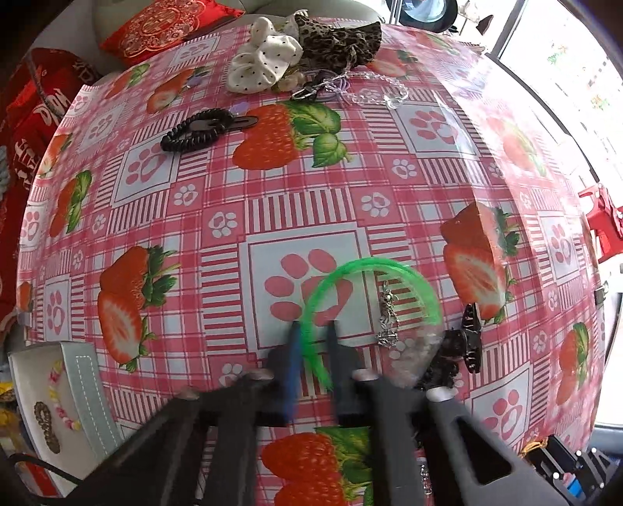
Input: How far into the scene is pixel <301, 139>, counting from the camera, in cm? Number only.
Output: 17.2
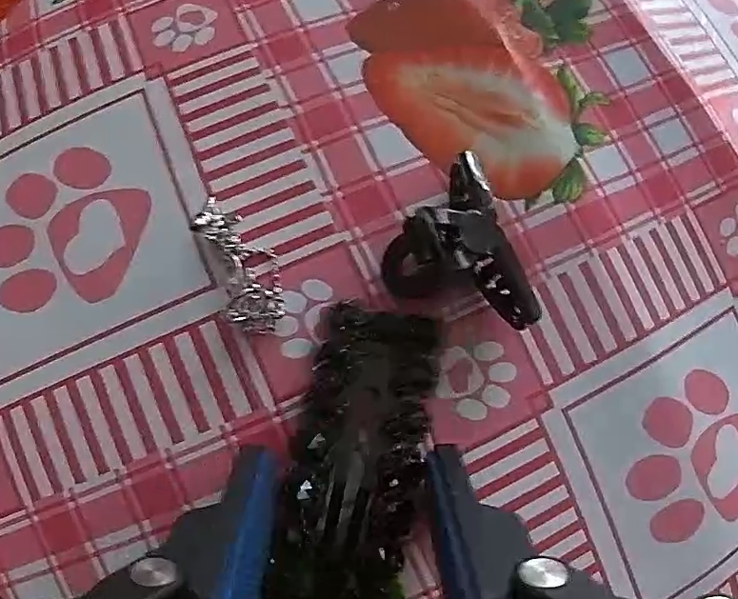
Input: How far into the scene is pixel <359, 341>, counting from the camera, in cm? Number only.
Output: 13.6
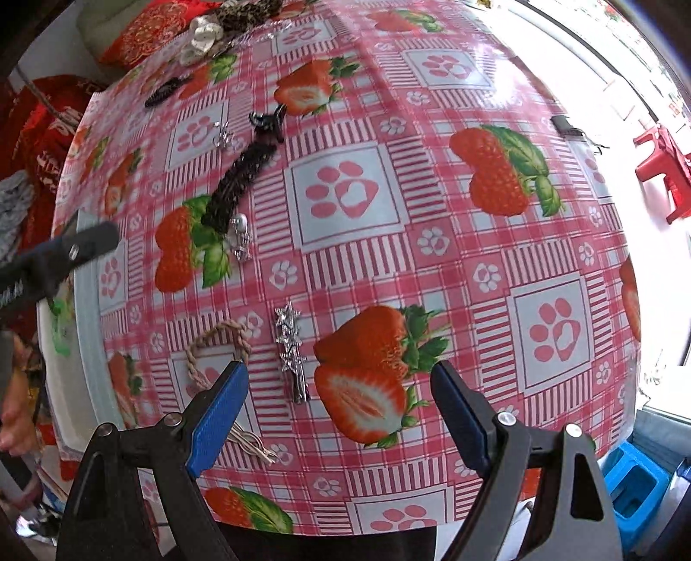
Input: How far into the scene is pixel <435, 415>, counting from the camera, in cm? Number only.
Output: 14.4
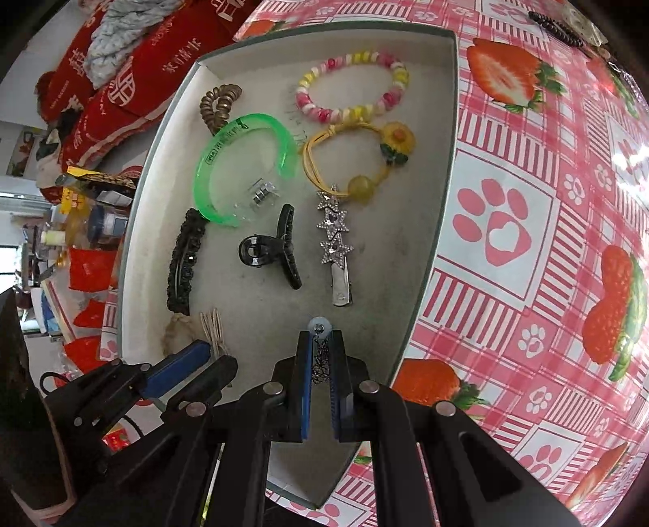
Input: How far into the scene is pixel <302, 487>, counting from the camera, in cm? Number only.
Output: 11.7
